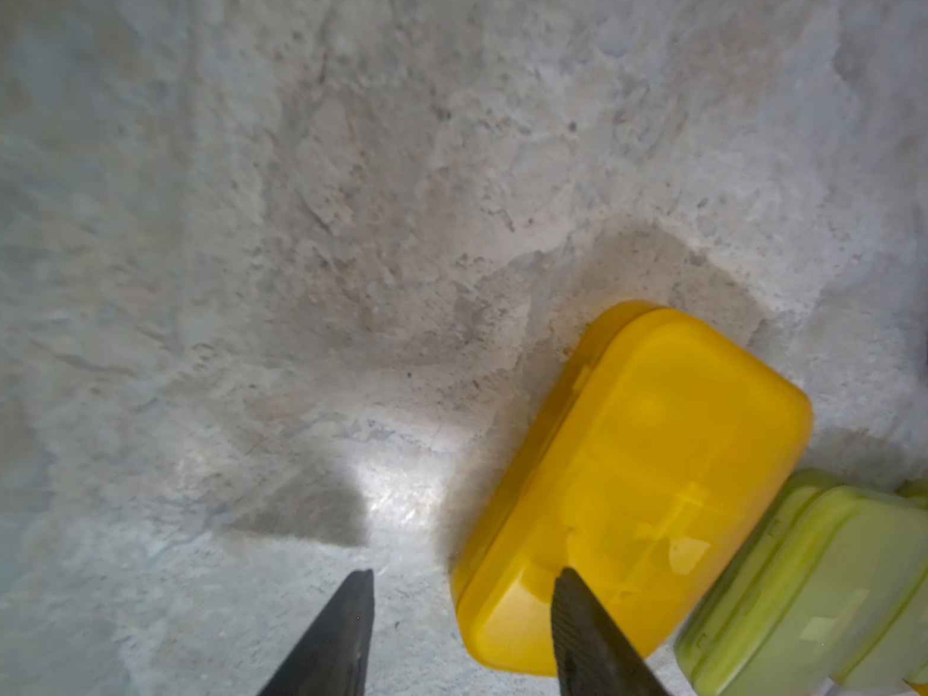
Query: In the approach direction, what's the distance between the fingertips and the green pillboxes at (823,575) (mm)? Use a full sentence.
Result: The fingertips would draw level with the green pillboxes at (823,575) after a forward move of 26 millimetres.
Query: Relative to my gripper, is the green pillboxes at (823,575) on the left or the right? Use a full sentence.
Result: To center on the green pillboxes at (823,575), the arm must translate right.
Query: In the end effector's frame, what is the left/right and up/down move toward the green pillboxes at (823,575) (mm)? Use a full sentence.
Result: Move the gripper 121 millimetres to the right and 34 millimetres down.
